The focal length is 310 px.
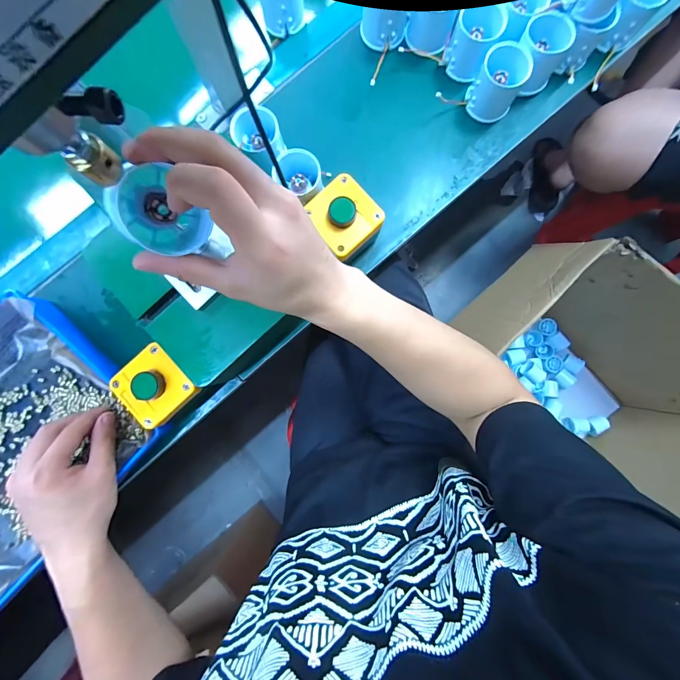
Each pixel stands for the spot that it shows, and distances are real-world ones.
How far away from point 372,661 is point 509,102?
566 mm

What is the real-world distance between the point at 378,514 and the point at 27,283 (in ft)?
1.673

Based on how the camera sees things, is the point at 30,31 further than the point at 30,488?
No

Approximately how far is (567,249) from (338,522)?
75.5 cm

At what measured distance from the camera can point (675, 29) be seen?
71.7 centimetres

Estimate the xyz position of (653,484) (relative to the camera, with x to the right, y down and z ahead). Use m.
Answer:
(0.898, 0.414, 0.898)

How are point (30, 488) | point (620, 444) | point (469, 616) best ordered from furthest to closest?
1. point (620, 444)
2. point (30, 488)
3. point (469, 616)

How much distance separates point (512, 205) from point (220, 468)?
4.407 feet

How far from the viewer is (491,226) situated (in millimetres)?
1063

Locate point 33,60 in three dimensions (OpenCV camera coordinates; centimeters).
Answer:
(-6.7, -6.1, 6.9)

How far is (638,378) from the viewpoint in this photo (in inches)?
36.34

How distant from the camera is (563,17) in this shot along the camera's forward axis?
33.4cm

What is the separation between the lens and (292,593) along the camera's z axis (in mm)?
305

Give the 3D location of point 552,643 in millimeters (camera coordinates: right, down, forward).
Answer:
(118, 168, 174)

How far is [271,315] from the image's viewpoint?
1.045ft

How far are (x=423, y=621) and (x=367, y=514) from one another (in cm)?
14.6

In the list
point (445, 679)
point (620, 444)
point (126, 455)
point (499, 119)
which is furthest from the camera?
point (620, 444)

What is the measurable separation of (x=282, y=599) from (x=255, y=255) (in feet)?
1.043

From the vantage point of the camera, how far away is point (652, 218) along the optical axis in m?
1.060

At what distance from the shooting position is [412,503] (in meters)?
0.376

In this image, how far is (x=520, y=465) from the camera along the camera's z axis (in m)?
0.261

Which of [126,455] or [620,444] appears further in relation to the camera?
[620,444]

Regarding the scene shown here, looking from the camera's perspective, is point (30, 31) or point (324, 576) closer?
point (30, 31)
